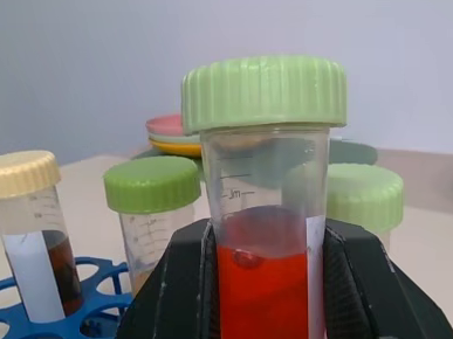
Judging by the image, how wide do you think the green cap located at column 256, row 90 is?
0.011 metres
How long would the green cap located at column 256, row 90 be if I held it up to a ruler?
0.029 metres
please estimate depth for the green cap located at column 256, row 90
0.074 metres
